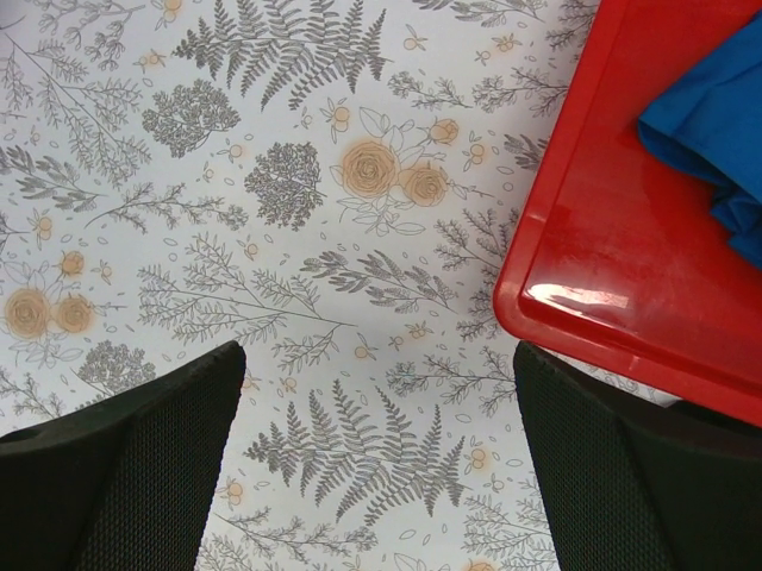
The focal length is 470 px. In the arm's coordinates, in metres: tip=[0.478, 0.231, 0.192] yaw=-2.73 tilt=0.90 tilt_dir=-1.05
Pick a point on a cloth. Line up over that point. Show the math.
Cloth: at (703, 127)
Where the gripper would land: (415, 323)
Error right in the picture: about 0.163 m
Error up in the picture: about 0.111 m
Picture right, in the arm's axes = (cos(yaw), sin(yaw)) = (cos(-2.73), sin(-2.73)) = (-0.916, -0.400)
Picture up, in the arm's axes = (-sin(yaw), cos(yaw)) = (0.400, -0.916)
Move = error right * picture right + error up * picture up = 0.163 * (-0.916, -0.400) + 0.111 * (0.400, -0.916) = (-0.105, -0.167) m
New position = tip + move = (0.478, 0.231) + (-0.105, -0.167) = (0.373, 0.064) m
Distance to move = sqrt((-0.105)^2 + (-0.167)^2) = 0.197 m
Already lined up (within 0.02 m)? 0.197 >= 0.02, so no
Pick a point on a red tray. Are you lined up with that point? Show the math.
Red tray: at (623, 278)
Where the gripper would land: (415, 323)
Error right in the picture: about 0.135 m
Error up in the picture: about 0.029 m
Picture right, in the arm's axes = (cos(yaw), sin(yaw)) = (cos(-2.73), sin(-2.73)) = (-0.916, -0.400)
Picture up, in the arm's axes = (-sin(yaw), cos(yaw)) = (0.400, -0.916)
Move = error right * picture right + error up * picture up = 0.135 * (-0.916, -0.400) + 0.029 * (0.400, -0.916) = (-0.112, -0.081) m
New position = tip + move = (0.478, 0.231) + (-0.112, -0.081) = (0.366, 0.150) m
Distance to move = sqrt((-0.112)^2 + (-0.081)^2) = 0.138 m
Lined up (within 0.02 m)? 0.138 >= 0.02, so no
